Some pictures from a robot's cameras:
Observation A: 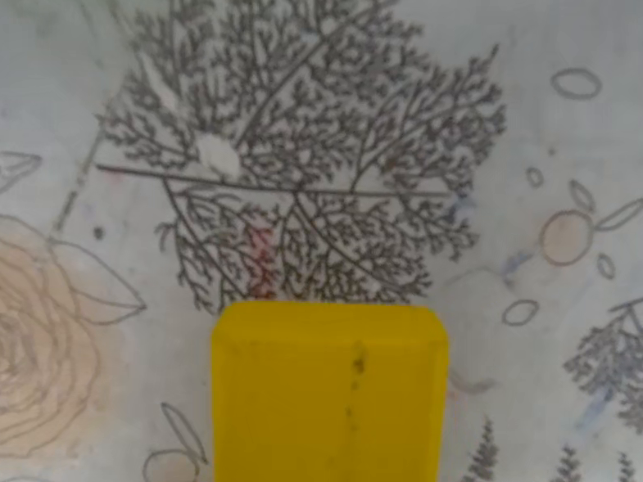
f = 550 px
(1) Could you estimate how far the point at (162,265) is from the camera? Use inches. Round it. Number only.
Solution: 3
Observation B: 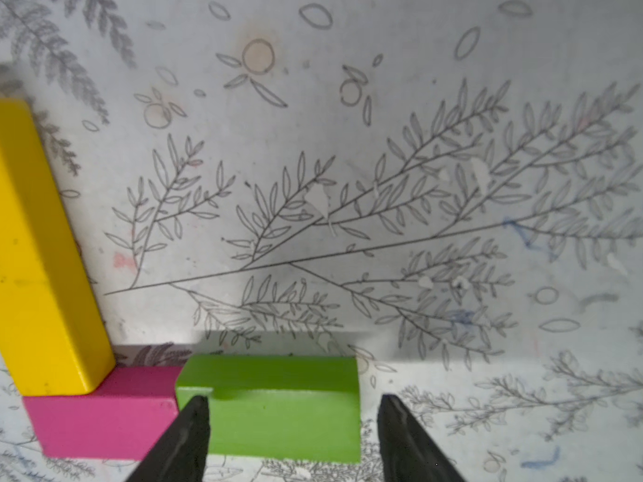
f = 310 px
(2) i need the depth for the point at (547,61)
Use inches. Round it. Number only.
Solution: 3
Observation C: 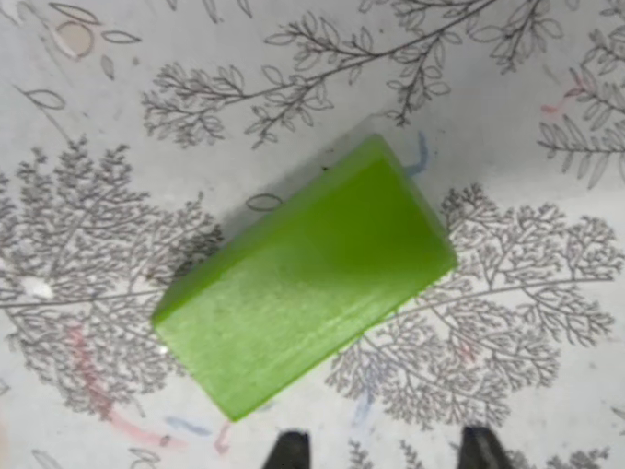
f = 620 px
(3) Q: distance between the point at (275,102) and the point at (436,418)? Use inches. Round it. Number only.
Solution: 3
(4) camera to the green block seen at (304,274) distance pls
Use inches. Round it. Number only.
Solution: 5
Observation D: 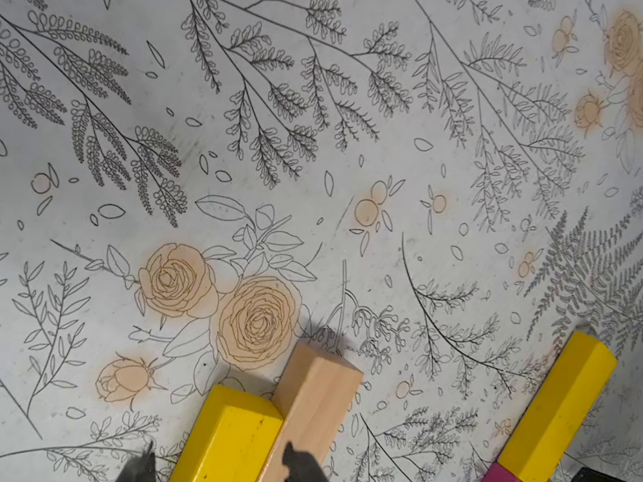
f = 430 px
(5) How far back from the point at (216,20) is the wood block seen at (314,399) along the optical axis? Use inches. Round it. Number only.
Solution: 2
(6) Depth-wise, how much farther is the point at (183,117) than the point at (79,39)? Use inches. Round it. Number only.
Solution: 1
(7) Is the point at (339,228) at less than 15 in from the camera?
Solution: yes
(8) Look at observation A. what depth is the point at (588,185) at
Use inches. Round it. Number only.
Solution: 4
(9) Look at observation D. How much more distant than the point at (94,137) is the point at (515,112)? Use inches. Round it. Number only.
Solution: 4
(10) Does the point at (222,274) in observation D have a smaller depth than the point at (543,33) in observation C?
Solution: no
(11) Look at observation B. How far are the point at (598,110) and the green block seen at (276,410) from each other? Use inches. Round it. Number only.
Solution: 5
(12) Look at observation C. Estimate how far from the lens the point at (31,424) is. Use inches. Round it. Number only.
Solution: 7
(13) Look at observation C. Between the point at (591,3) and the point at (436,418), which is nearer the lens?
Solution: point at (591,3)
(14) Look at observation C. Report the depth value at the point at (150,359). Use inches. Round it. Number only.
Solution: 6
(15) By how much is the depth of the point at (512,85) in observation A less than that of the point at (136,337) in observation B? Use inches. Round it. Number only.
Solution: 1
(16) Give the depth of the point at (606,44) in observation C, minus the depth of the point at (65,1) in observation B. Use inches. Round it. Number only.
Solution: 2
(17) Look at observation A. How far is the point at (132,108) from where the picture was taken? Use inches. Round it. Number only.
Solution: 3
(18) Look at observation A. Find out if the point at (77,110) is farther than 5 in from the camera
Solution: no
